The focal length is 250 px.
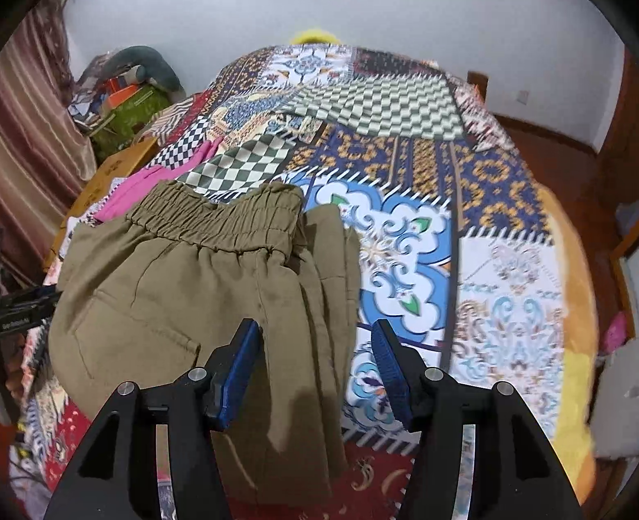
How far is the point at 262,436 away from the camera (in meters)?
0.093

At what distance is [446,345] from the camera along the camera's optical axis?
5.95 inches

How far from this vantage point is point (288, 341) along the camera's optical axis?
119mm

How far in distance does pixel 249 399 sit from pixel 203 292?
0.066m

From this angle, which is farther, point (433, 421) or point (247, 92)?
point (247, 92)

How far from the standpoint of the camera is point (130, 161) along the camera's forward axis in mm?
588

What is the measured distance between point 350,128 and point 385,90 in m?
0.139

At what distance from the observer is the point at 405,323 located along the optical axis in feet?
0.540

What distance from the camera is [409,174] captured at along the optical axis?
238mm

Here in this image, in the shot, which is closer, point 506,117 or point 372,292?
point 372,292

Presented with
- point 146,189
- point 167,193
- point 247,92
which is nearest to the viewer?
point 167,193

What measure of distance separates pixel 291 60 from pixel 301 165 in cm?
44.0

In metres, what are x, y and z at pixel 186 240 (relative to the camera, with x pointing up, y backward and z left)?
(0.014, -0.159, 0.092)

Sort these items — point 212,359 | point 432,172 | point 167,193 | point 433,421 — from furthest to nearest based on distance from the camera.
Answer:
point 432,172 > point 167,193 > point 212,359 > point 433,421

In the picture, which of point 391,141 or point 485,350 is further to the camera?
point 391,141

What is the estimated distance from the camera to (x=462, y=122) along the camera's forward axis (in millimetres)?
274

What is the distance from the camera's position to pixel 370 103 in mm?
346

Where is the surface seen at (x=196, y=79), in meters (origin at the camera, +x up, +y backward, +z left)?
(1.161, -1.173, 0.779)

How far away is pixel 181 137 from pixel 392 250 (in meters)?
0.480

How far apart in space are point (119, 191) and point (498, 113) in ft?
6.134

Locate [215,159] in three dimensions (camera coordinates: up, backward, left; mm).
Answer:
(115, -256, 118)

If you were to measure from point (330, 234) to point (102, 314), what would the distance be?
174 mm

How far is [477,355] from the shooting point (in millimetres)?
139
